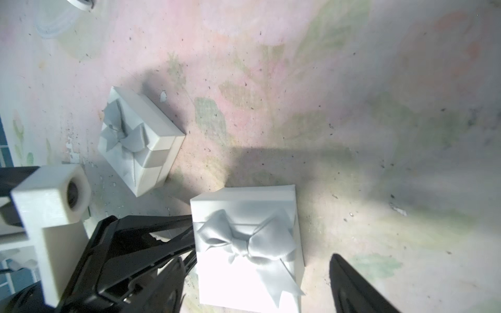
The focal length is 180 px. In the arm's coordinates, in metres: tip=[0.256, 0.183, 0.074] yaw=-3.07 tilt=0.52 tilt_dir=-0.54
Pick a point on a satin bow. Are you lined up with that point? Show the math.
Satin bow: at (270, 244)
Where the gripper would land: (264, 247)
Error right in the picture: about 0.003 m
Error up in the picture: about 0.002 m
Picture right, in the arm's axes = (cos(yaw), sin(yaw)) = (cos(-3.07), sin(-3.07)) = (-0.997, -0.072)
Picture up, in the arm's axes = (-sin(yaw), cos(yaw)) = (0.072, -0.997)
Move = error right * picture right + error up * picture up = 0.003 * (-0.997, -0.072) + 0.002 * (0.072, -0.997) = (-0.003, -0.002) m
Goal = tip + move = (0.256, 0.183) + (-0.003, -0.002) = (0.253, 0.181) m
Distance to move = sqrt((-0.003)^2 + (-0.002)^2) = 0.004 m
Lined up (within 0.02 m)? 0.004 < 0.02, so yes
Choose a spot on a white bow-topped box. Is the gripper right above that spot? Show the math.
White bow-topped box: at (141, 139)
Where the gripper would land: (264, 247)
Error right in the picture: about -0.119 m
Error up in the picture: about 0.059 m
Picture right, in the arm's axes = (cos(yaw), sin(yaw)) = (cos(-3.07), sin(-3.07)) = (-0.997, -0.072)
Picture up, in the arm's axes = (-sin(yaw), cos(yaw)) = (0.072, -0.997)
Move = error right * picture right + error up * picture up = -0.119 * (-0.997, -0.072) + 0.059 * (0.072, -0.997) = (0.123, -0.050) m
Goal = tip + move = (0.256, 0.183) + (0.123, -0.050) = (0.379, 0.133) m
Distance to move = sqrt(0.123^2 + (-0.050)^2) = 0.133 m
Lined up (within 0.02 m)? 0.133 >= 0.02, so no
